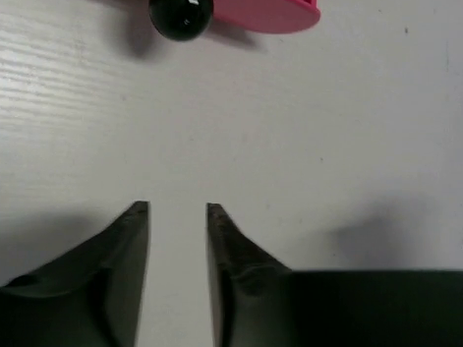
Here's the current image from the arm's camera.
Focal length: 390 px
What advance is still needed to bring the fingertips level with the black round knob at pixel (x=181, y=1)?
Answer: 84 mm.
